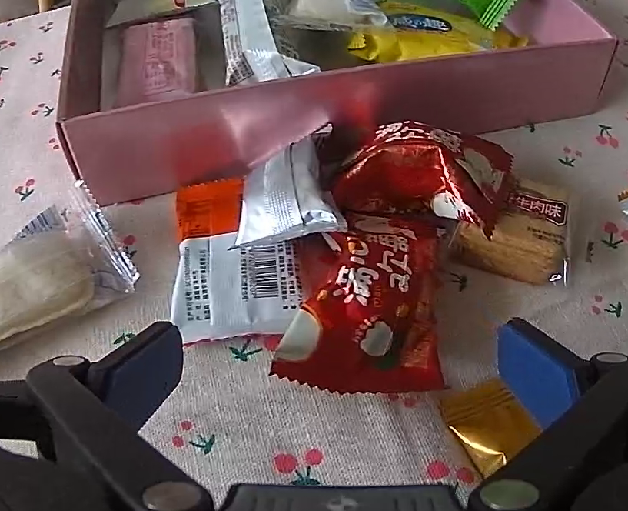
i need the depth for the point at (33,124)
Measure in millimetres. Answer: About 259 mm from the camera.
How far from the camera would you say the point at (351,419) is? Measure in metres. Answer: 0.165 m, roughly.
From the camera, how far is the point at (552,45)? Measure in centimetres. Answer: It's 21.9 cm away.
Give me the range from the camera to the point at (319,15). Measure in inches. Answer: Close to 10.0 in.
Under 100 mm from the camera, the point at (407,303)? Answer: No
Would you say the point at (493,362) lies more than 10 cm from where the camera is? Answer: Yes
